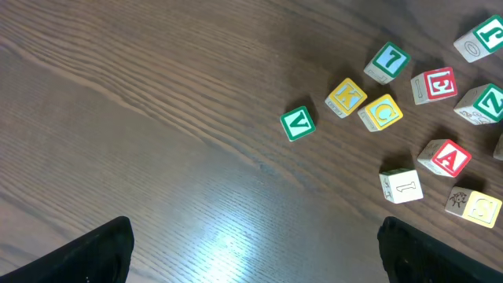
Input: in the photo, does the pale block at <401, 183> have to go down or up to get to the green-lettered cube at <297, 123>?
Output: Up.
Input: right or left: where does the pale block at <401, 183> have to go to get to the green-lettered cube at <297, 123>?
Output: Left.
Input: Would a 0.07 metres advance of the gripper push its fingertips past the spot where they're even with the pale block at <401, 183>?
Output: Nope.
